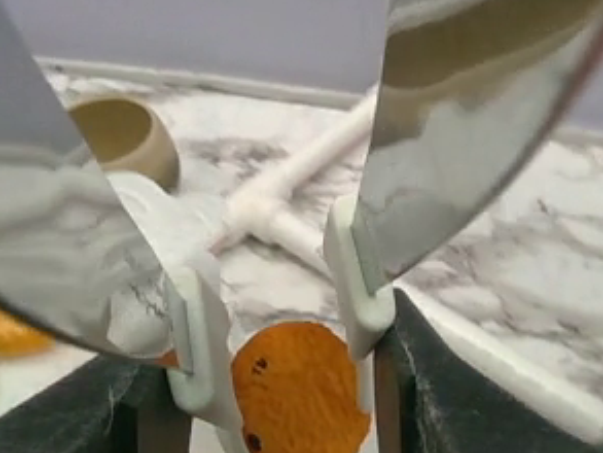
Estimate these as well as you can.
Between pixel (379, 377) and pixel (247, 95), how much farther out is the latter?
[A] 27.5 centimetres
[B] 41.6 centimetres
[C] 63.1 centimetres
C

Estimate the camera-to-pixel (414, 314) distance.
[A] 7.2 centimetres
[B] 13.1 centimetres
B

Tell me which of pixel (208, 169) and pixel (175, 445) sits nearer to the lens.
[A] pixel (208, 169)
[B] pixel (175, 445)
B

